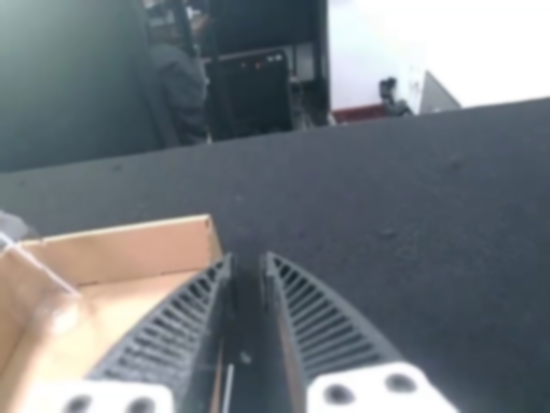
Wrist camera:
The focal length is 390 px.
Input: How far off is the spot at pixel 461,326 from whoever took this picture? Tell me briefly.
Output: Close to 23.0 cm.
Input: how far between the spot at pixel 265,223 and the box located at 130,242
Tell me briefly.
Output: approx 10.4 cm
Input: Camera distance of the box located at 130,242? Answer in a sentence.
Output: I'd estimate 27.3 cm.
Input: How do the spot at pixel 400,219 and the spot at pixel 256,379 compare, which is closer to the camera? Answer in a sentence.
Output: The spot at pixel 256,379 sits closer.
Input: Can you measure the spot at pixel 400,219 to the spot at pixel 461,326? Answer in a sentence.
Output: I'd say 9.1 cm.
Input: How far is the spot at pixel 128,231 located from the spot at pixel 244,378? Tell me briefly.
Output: ~12.3 cm
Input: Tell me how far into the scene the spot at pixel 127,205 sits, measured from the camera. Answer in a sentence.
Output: It's about 35.9 cm away.
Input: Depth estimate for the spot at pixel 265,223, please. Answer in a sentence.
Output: It's roughly 31.5 cm from the lens.
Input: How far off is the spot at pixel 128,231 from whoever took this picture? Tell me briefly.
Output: Roughly 26.7 cm from the viewpoint.
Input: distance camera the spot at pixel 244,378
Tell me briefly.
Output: About 22.7 cm.
